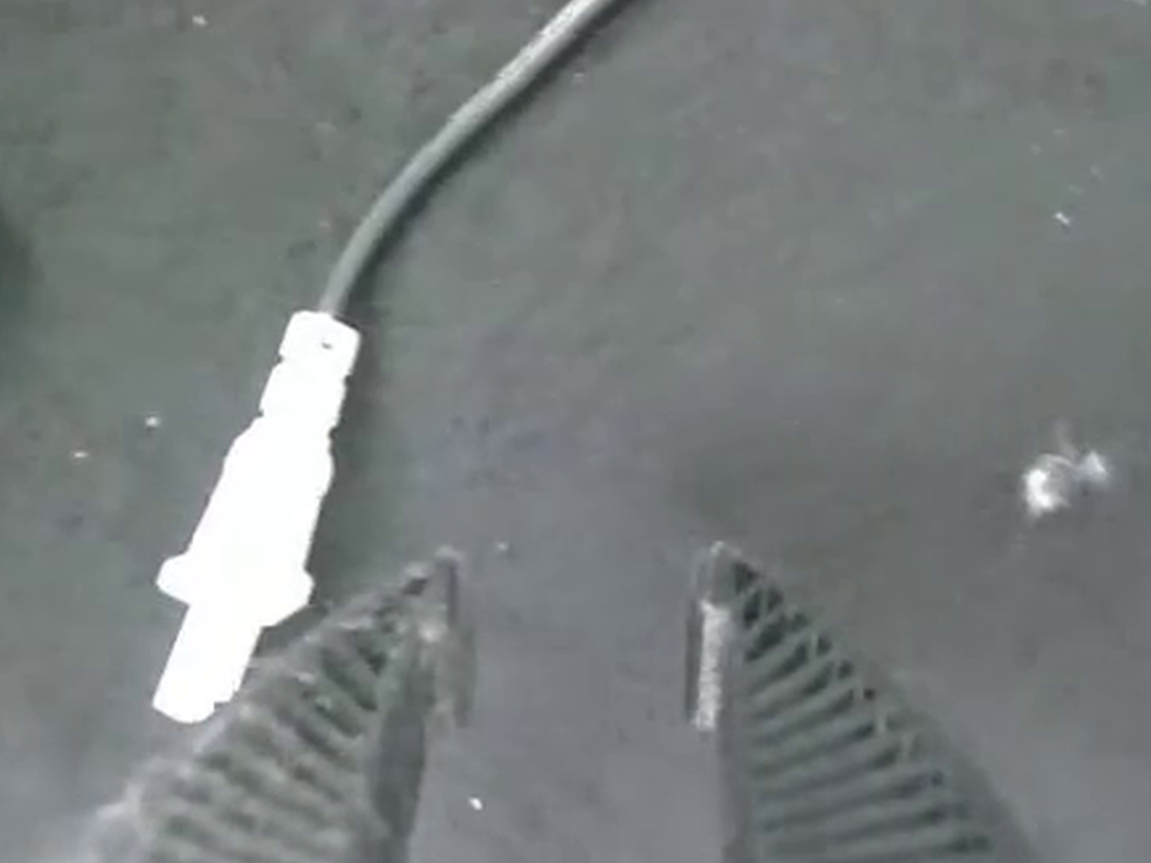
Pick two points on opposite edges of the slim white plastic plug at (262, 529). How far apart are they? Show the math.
True size ≈ 5.4 cm
Edges: (168, 713), (358, 345)
Size in the image = √((358 - 168)² + (713 - 345)²) = 414 px
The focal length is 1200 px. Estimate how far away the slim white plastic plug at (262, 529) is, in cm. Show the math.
Distance from the camera = focal length × true size / size in the image = 1200 × 5.4 / 414 = 15.7 cm
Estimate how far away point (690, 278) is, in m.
0.157
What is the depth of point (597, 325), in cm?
15.8
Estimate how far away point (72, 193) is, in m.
0.153
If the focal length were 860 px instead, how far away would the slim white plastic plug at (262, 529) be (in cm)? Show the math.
Distance from the camera = focal length × true size / size in the image = 860 × 5.4 / 414 = 11.2 cm
